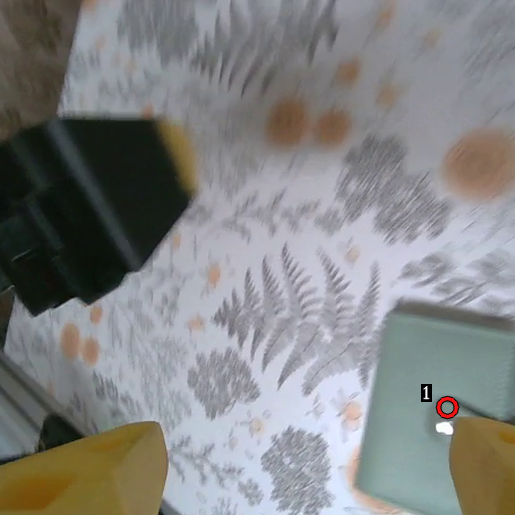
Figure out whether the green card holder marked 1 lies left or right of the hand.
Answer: right
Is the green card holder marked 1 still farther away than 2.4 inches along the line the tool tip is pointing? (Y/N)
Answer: Y
